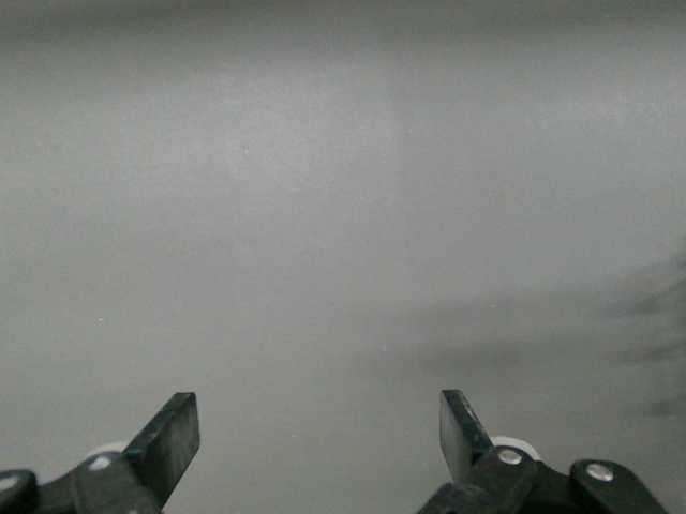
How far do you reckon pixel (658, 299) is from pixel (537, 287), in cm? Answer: Looks like 16.1 cm.
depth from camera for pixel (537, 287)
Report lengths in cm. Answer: Pixel (537, 287) sits about 55.2 cm away.
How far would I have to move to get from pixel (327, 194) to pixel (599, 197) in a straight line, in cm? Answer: I get 35.3 cm.
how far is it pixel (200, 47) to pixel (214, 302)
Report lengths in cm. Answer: Approximately 33.4 cm.
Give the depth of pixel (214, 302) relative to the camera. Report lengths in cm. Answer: I'd say 57.2 cm.
